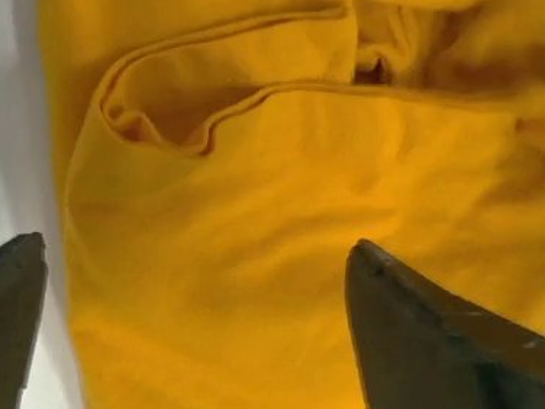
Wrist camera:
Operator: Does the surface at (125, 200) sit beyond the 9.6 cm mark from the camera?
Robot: Yes.
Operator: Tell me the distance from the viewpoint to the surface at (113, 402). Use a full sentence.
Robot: Seen from the camera, the surface at (113, 402) lies at a depth of 19.5 cm.
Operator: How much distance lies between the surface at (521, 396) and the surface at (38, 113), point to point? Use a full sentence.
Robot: The straight-line distance between the surface at (521, 396) and the surface at (38, 113) is 13.7 cm.
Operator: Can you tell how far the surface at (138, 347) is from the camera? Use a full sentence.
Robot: From where the picture was taken, the surface at (138, 347) is about 19.2 cm away.
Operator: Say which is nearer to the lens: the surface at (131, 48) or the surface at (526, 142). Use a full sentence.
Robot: Of the surface at (526, 142) and the surface at (131, 48), the one nearer the lens is the surface at (131, 48).
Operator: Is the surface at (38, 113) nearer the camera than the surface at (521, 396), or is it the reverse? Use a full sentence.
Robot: Of the surface at (38, 113) and the surface at (521, 396), the shallower in depth is the surface at (521, 396).
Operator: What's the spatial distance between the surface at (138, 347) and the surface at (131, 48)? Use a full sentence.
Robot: The distance of the surface at (138, 347) from the surface at (131, 48) is about 9.1 cm.
